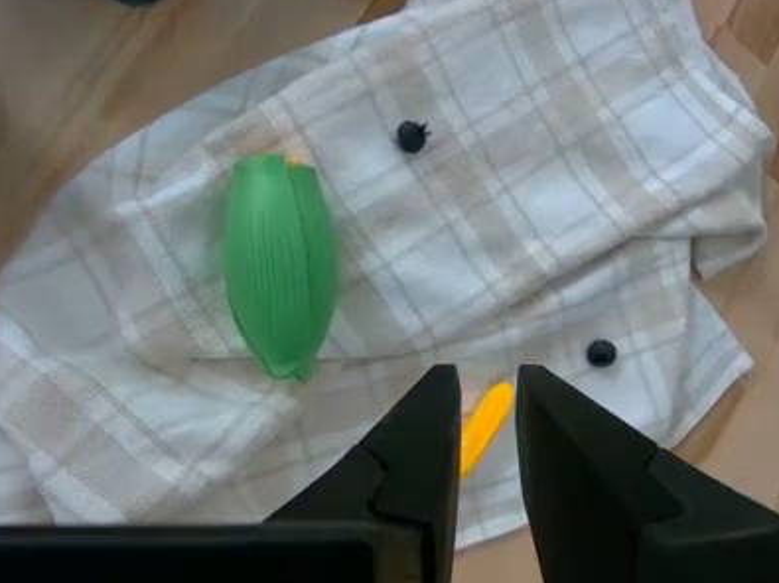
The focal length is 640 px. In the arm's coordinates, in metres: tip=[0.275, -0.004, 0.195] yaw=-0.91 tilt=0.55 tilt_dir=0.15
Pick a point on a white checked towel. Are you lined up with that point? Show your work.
White checked towel: pixel (525, 235)
Spot straight below the gripper: (339, 381)
Error right in the picture ≈ 0.091 m
Error up in the picture ≈ 0.072 m
Picture right, in the arm's axes = (cos(yaw), sin(yaw)) = (cos(-0.91), sin(-0.91)) = (0.614, -0.790)
Picture up, in the arm's axes = (-sin(yaw), cos(yaw)) = (0.790, 0.614)
Move = error right · picture right + error up · picture up = 0.091 · (0.614, -0.790) + 0.072 · (0.790, 0.614) = (0.113, -0.028) m
Target = tip + move = (0.275, -0.004) + (0.113, -0.028) = (0.388, -0.032) m
Distance to move = √(0.113² + (-0.028)²) = 0.116 m
Lined up (within 0.02 m)? 0.116 ≥ 0.02, so no
